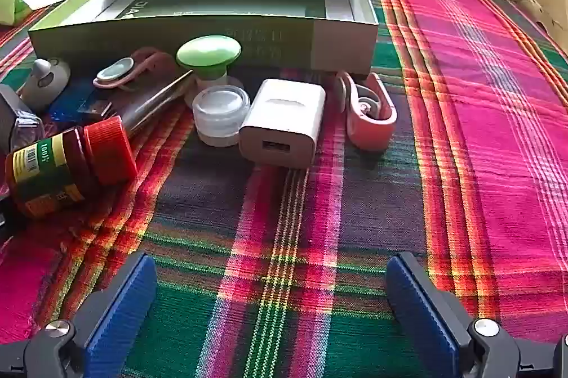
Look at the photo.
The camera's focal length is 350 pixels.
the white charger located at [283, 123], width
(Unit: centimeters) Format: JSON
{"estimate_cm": 3.2}
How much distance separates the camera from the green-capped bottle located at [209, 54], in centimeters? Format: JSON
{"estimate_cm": 16.7}
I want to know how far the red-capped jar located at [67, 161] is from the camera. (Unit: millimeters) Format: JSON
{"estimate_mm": 123}
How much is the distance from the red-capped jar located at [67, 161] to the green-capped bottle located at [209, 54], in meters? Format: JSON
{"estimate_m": 0.087}
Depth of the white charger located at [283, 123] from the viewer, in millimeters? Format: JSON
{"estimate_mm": 145}
